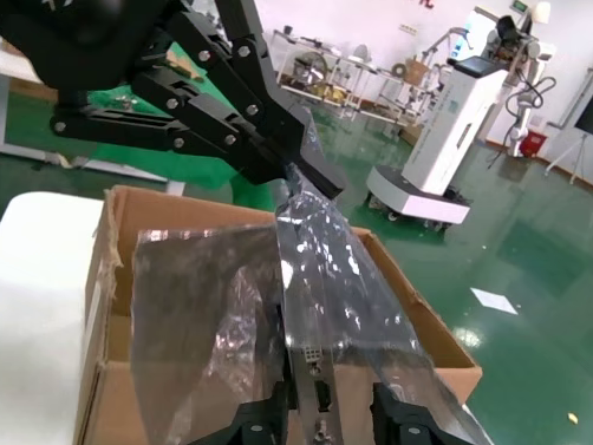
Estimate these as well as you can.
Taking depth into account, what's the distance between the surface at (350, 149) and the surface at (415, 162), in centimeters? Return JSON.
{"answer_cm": 149.4}
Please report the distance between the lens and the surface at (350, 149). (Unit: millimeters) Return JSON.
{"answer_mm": 4584}
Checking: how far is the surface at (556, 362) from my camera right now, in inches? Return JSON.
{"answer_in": 89.3}
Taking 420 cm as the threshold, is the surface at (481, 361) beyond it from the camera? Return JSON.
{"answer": false}
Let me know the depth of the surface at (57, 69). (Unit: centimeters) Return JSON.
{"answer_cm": 18.4}
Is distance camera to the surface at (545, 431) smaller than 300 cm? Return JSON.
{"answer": true}
